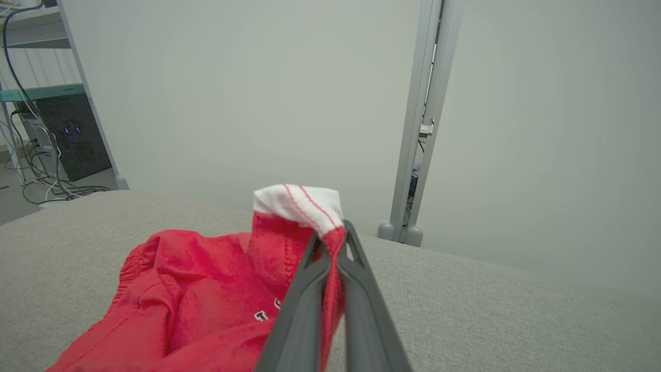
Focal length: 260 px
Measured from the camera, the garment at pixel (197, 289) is 20 centimeters away.
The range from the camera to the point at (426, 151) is 57 centimeters.
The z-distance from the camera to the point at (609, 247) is 51 centimeters.
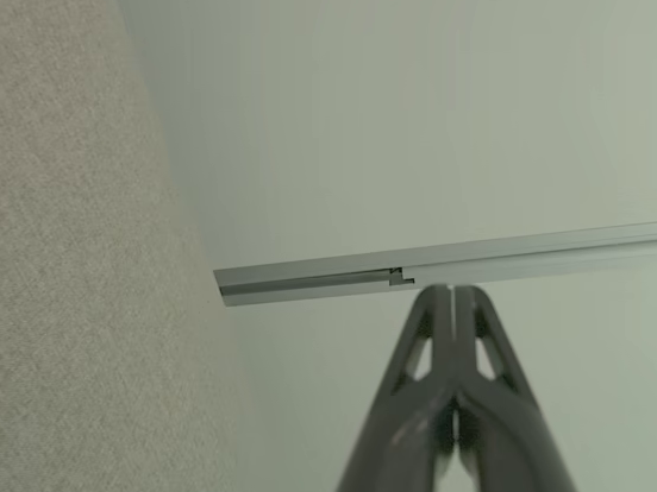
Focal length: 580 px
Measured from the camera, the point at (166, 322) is 34 centimeters away.
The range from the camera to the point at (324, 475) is 95 centimeters.
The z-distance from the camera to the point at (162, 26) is 66 centimeters.
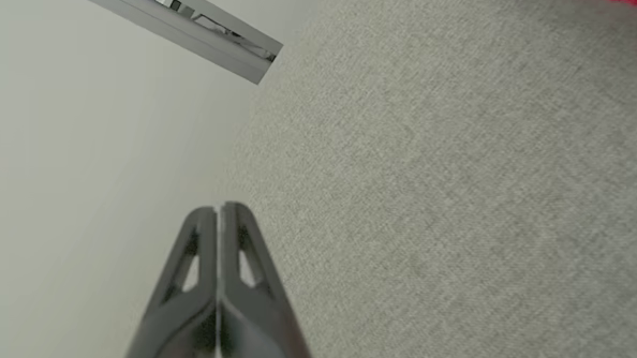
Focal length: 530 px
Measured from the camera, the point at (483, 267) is 18 centimeters away.
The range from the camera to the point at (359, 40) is 30 centimeters.
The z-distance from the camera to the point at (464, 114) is 21 centimeters.
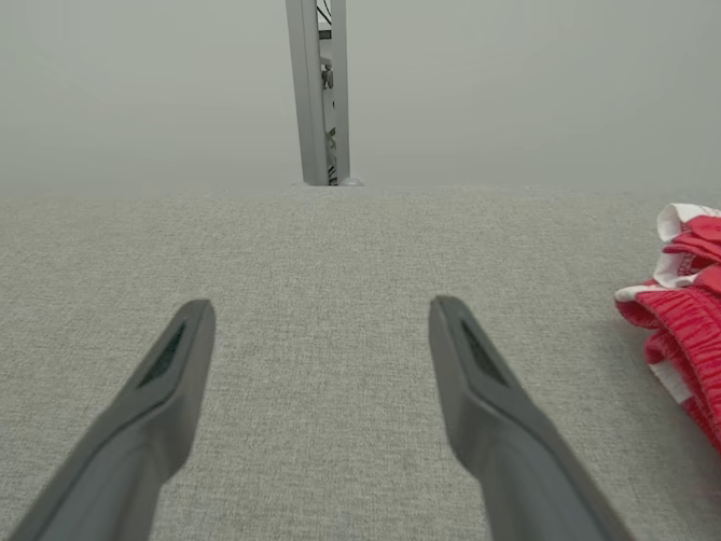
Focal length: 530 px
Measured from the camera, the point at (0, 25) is 62 centimeters away.
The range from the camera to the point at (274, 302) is 28 centimeters.
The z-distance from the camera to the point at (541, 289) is 30 centimeters.
